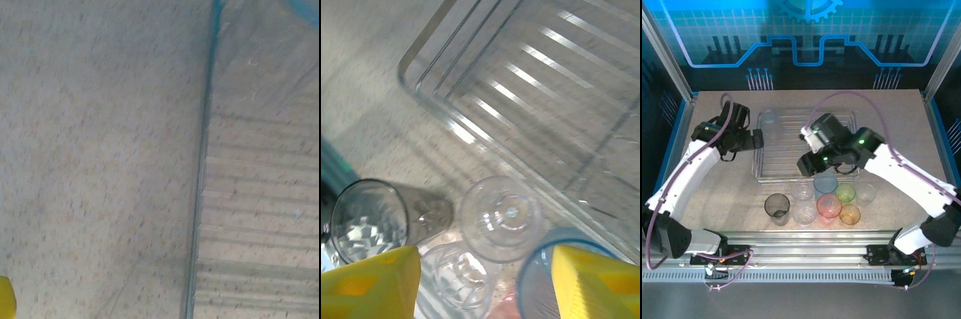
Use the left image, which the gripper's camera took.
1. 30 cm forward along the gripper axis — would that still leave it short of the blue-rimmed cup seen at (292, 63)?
No
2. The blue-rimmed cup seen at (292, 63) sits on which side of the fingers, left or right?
Right
